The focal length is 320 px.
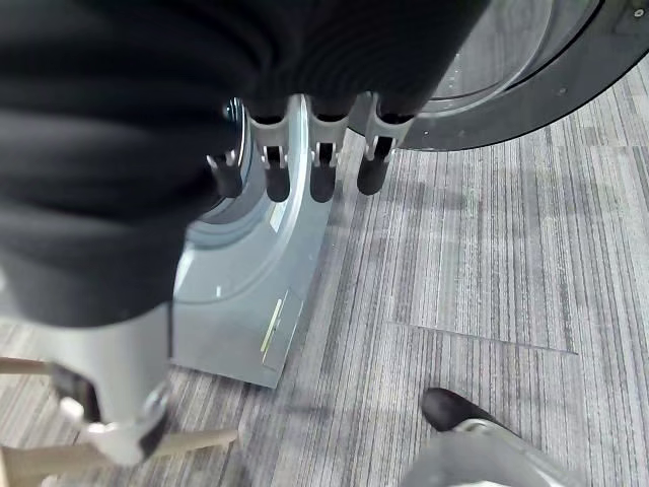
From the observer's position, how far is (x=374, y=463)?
1.765 feet

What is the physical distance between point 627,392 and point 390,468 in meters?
0.396

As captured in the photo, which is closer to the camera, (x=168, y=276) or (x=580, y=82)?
(x=168, y=276)

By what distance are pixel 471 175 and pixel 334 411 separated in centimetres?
56.9

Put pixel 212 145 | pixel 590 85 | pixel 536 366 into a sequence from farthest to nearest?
pixel 536 366 > pixel 590 85 > pixel 212 145

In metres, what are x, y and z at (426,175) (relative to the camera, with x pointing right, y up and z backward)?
(0.248, 0.198, -0.725)

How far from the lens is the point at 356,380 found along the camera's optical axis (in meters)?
0.586

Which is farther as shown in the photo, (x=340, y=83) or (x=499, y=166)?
(x=499, y=166)

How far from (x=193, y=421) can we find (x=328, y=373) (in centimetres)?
27.8

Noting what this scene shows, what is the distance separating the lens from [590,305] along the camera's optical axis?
559 millimetres

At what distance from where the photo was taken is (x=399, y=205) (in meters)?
0.707

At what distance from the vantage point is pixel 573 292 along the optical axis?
0.572 m

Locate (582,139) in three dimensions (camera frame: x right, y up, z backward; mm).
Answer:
(573, 264, -686)

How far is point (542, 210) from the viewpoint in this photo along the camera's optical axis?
633 mm

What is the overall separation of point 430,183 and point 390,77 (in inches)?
27.44

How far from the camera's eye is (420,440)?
0.532 m

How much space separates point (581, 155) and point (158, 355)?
0.871 m

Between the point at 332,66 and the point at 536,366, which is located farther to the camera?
the point at 536,366

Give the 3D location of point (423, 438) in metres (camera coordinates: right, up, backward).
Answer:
(0.177, -0.295, -0.532)

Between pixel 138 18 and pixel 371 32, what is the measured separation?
0.040 metres

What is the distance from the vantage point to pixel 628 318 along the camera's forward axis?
1.775 feet

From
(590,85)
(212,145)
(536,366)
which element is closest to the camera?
(212,145)

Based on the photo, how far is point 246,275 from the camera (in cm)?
48.8
